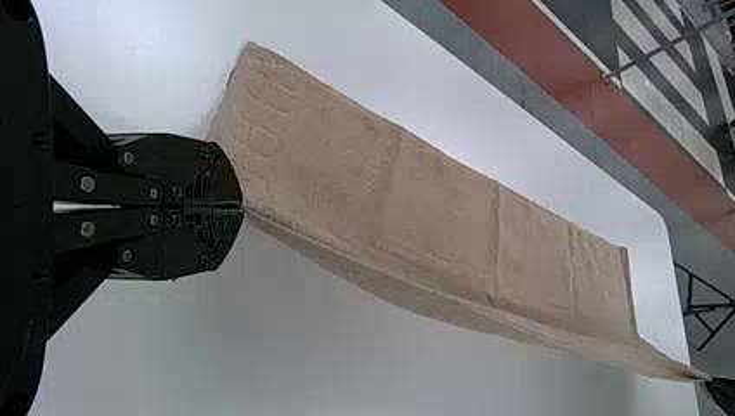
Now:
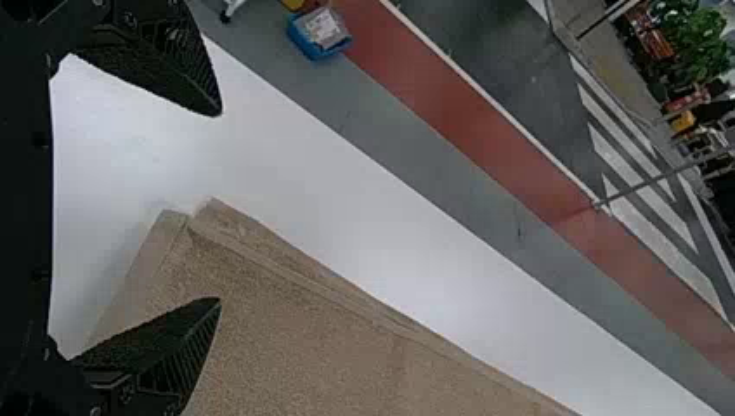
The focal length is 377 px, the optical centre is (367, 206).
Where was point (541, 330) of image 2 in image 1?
[513, 135]
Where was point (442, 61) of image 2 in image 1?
out of view
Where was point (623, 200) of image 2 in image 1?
[635, 69]
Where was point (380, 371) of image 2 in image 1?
[390, 139]
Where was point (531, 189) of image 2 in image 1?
[538, 62]
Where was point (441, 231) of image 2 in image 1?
[433, 56]
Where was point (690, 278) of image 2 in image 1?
[695, 148]
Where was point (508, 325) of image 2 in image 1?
[486, 128]
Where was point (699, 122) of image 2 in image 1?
out of view
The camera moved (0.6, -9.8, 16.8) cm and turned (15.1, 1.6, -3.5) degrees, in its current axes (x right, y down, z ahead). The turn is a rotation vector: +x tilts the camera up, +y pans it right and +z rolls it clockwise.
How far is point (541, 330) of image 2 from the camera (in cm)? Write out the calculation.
Same point in image 1: (513, 135)
Lens distortion: small
Without the rotation = (513, 135) rotated by (-15.1, -1.6, 3.5) degrees = (500, 244)
Shift in y = 244 − 330 = -86 px
Pixels from centre = 244 − 206 = 38 px
Depth = (focal length × move down − pixels from centre × move ahead) / shift = (377 × (-9.8) − 38 × 16.8) / (-86) = (-3694.6 − 638.4) / (-86) = -4333 / (-86) = 50.4 cm
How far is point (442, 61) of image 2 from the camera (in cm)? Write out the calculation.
Same point in image 1: out of view, so can't triangulate
Depth ≈ 275.5 cm
